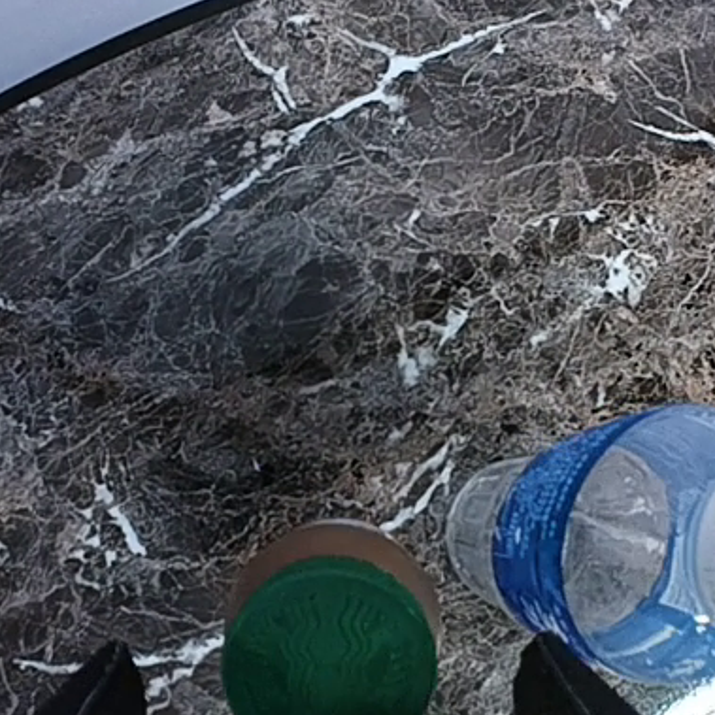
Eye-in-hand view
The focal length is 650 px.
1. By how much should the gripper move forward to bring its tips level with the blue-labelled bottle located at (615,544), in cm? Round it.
2 cm
